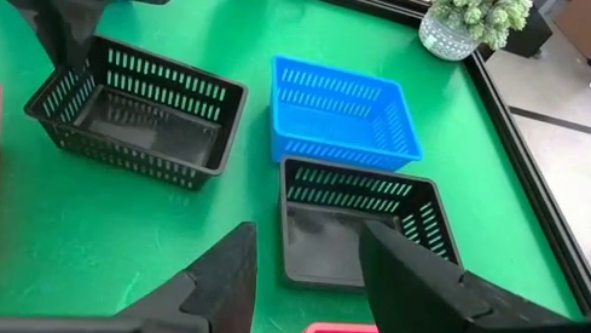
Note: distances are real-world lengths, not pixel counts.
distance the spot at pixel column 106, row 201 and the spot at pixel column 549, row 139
approx. 2486 millimetres
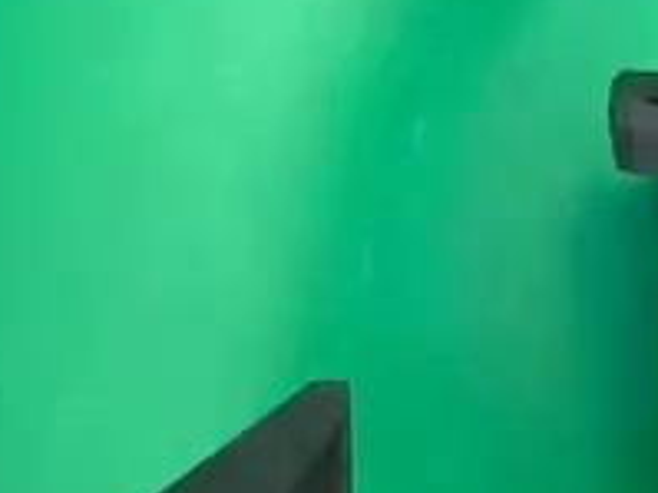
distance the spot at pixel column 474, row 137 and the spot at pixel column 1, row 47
approx. 199 millimetres
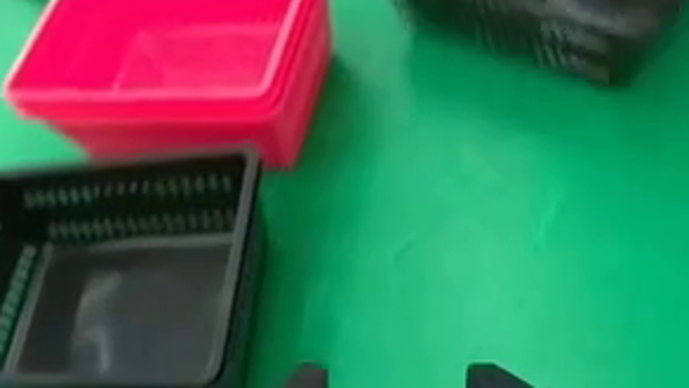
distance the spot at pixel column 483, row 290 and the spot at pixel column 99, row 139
approx. 212 millimetres
